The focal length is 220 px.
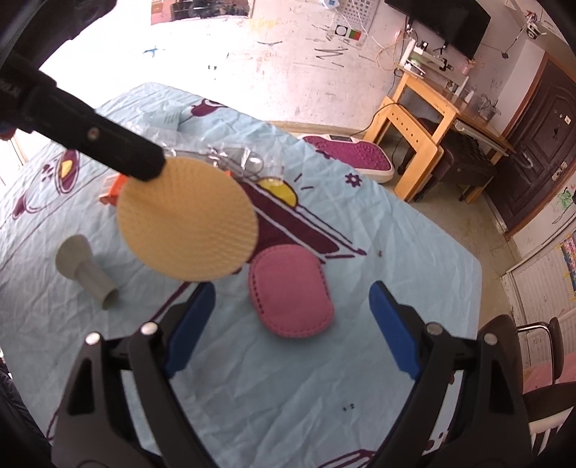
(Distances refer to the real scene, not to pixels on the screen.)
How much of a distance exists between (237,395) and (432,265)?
181mm

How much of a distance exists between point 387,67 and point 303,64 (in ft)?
1.984

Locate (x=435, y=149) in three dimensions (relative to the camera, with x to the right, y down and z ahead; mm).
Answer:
(819, -443, 1011)

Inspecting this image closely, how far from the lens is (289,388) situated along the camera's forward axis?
0.329 ft

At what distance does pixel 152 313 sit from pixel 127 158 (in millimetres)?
89

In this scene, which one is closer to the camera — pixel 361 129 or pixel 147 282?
pixel 147 282

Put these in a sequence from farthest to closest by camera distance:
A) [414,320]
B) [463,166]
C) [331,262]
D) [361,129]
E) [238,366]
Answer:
1. [361,129]
2. [463,166]
3. [331,262]
4. [238,366]
5. [414,320]

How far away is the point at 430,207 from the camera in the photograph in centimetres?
140.5

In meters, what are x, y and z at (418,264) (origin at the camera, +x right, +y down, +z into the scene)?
(0.108, 0.032, 0.165)

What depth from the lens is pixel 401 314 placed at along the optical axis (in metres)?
0.082

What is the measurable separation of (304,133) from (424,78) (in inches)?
39.18

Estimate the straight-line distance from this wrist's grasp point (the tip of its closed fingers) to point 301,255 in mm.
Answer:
22

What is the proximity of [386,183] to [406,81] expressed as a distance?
2.477 ft

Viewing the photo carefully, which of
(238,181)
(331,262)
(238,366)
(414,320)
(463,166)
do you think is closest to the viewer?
(414,320)

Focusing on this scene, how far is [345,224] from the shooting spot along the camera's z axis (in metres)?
0.172

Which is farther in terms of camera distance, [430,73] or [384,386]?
[430,73]

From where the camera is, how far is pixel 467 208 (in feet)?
5.114

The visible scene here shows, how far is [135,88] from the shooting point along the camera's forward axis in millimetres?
259

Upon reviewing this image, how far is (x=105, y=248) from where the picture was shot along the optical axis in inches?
4.63

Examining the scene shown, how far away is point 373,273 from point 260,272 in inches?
3.25

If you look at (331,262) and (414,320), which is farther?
(331,262)

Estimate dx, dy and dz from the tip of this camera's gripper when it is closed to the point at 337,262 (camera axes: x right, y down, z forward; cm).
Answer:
(3.1, -1.1, 2.3)

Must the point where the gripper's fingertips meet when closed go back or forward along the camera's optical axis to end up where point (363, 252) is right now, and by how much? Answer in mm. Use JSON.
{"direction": "forward", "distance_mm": 31}

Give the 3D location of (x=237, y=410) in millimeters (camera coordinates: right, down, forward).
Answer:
(-29, 100, 87)

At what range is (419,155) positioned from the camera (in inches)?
44.91

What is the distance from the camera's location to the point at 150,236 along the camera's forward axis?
3.30 inches

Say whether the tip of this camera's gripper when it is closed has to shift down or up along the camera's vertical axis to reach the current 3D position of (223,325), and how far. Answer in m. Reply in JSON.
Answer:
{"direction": "down", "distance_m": 0.020}
